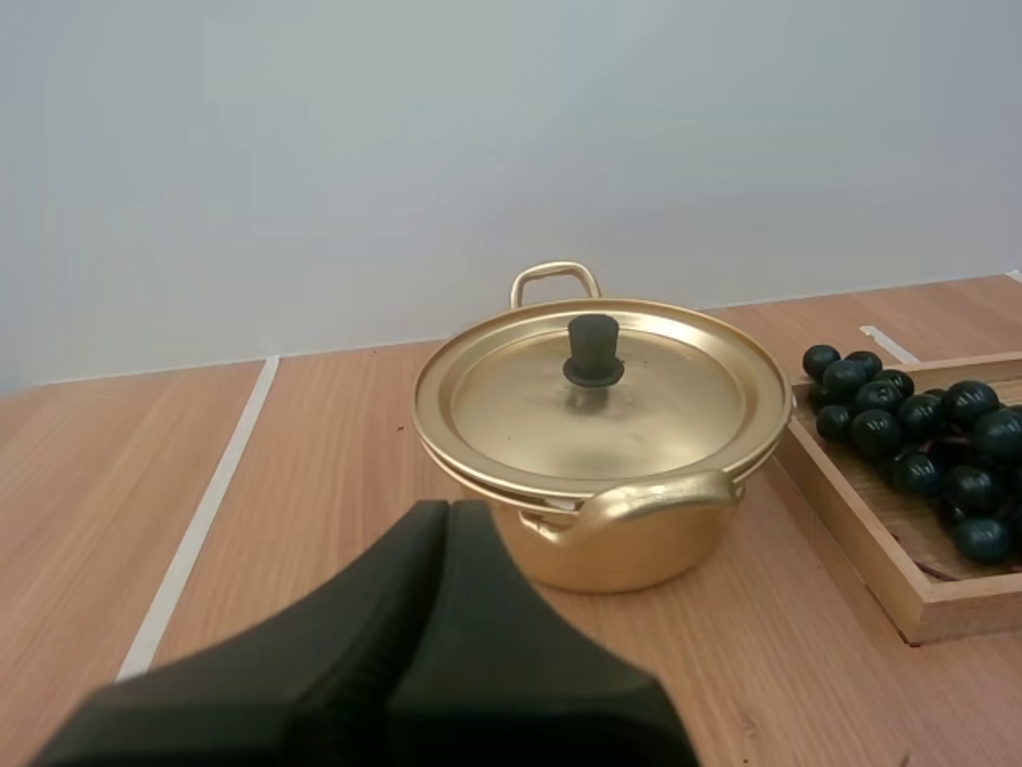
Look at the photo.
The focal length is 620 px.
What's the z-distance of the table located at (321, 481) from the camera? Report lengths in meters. Maybe 0.356m.
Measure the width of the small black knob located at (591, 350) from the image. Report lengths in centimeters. I'd put it at 2.0cm.
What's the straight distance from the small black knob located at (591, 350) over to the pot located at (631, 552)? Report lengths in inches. Looks like 3.4in.
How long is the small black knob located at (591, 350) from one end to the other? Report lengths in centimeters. It's about 3.2cm long.
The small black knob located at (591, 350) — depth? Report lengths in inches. Approximately 10.8in.
